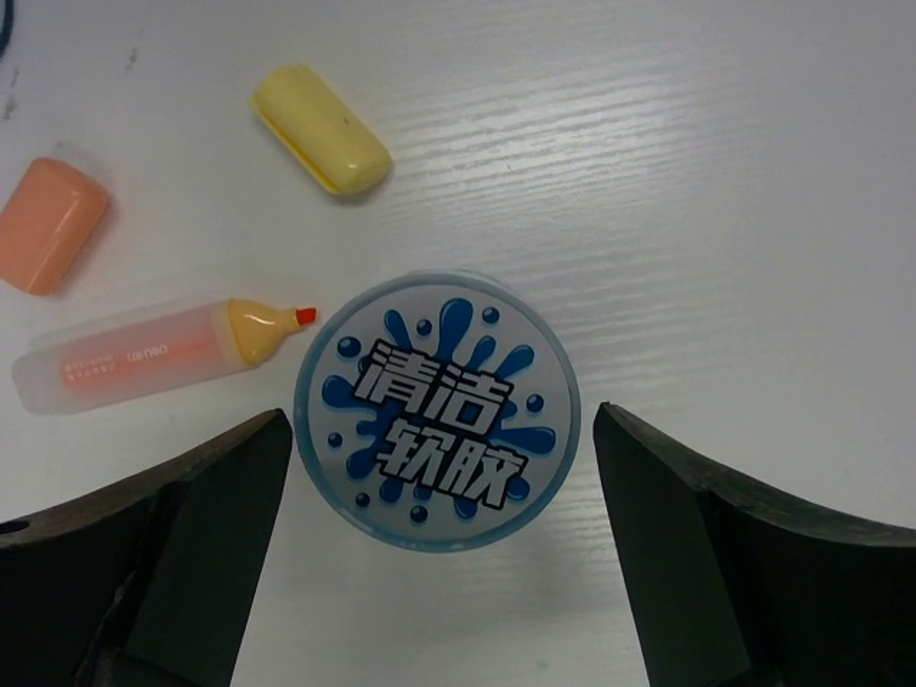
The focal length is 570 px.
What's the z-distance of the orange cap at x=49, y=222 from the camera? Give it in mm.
172 mm.

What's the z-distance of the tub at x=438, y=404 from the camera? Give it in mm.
126 mm.

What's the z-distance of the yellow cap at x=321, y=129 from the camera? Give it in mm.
164 mm.

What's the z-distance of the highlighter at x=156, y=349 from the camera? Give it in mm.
182 mm.

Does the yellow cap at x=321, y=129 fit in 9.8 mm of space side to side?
No.

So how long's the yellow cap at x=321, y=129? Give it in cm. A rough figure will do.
4 cm.

